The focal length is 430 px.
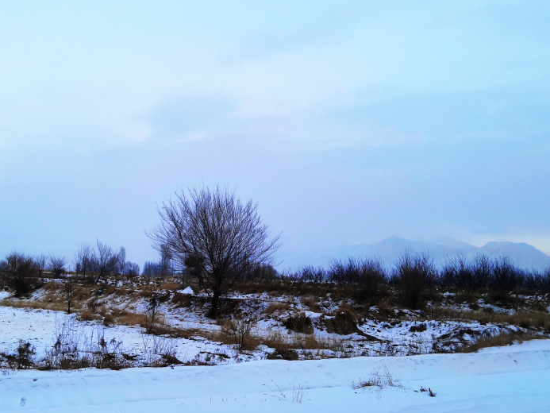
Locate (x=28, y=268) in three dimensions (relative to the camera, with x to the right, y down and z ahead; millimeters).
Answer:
(-20019, 5075, 32630)

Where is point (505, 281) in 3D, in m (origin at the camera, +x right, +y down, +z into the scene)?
(16.59, 5.51, 33.03)

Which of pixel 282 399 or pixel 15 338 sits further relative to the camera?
pixel 15 338

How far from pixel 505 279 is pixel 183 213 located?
79.3 feet

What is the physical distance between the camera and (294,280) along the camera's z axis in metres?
39.2

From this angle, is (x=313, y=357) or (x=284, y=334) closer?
(x=313, y=357)

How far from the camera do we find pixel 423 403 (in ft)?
23.7

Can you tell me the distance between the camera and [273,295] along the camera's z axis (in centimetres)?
3055

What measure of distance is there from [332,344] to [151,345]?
266 inches

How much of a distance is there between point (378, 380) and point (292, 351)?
170 inches

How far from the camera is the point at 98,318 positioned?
1894cm

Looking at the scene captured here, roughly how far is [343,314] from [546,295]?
20.5m

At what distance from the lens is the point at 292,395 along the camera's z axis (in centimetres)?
727

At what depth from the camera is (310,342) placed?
15.7 m

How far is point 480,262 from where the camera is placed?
3637cm

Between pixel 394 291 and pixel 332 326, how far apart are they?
1118 centimetres

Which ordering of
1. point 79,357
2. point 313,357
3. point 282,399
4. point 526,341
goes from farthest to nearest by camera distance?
point 526,341 → point 313,357 → point 79,357 → point 282,399

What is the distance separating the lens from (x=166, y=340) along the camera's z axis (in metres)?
13.9

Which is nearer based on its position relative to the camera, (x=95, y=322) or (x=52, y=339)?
(x=52, y=339)

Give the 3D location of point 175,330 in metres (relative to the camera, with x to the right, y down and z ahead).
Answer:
(-4.09, 5.13, 17.13)

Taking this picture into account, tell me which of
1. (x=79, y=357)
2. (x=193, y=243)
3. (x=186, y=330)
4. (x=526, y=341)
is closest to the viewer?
(x=79, y=357)

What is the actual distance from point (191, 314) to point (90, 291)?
1198cm

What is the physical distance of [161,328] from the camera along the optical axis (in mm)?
17261
